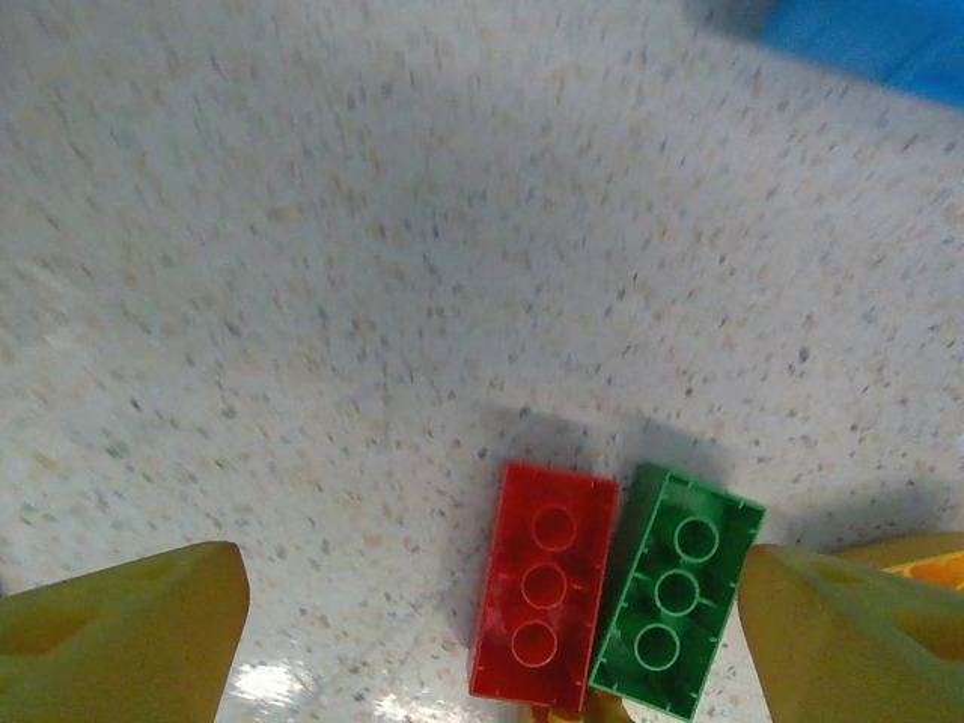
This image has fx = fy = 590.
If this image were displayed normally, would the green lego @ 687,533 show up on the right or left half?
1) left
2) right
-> 2) right
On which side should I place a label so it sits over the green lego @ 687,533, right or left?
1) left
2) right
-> 2) right
